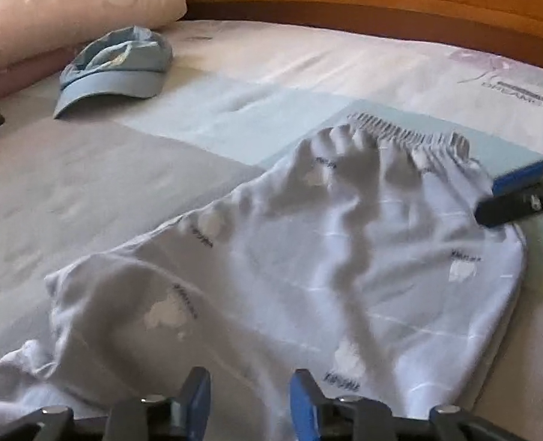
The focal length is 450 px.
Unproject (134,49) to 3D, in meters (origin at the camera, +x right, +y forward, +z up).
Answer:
(-0.191, 0.591, 0.250)

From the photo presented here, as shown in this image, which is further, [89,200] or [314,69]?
[314,69]

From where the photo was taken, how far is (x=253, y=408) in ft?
0.577

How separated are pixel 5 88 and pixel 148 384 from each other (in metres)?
0.745

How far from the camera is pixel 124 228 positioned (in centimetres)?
30.4

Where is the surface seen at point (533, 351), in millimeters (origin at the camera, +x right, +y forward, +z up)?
(137, 197, -63)

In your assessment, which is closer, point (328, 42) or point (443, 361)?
point (443, 361)

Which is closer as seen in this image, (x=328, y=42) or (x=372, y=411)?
(x=372, y=411)

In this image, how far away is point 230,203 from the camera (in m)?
0.306

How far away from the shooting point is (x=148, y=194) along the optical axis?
0.338m

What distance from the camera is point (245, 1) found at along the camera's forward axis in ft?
2.920

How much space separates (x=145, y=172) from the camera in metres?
0.372

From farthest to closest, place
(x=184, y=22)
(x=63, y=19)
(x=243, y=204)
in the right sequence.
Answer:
(x=184, y=22) → (x=63, y=19) → (x=243, y=204)

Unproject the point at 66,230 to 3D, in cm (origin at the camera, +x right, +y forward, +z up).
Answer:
(-15.4, 31.3, -0.5)

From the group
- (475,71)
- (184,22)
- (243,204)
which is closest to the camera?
(243,204)

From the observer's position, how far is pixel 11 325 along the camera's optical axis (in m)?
0.237

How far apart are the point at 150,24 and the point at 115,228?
0.712m

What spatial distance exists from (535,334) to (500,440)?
0.535 ft

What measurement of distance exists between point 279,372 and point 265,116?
0.305 metres

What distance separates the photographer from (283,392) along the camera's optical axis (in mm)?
186

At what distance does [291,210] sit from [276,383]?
0.137 meters

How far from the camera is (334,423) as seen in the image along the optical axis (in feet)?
0.315

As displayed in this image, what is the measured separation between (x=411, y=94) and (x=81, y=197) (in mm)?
352
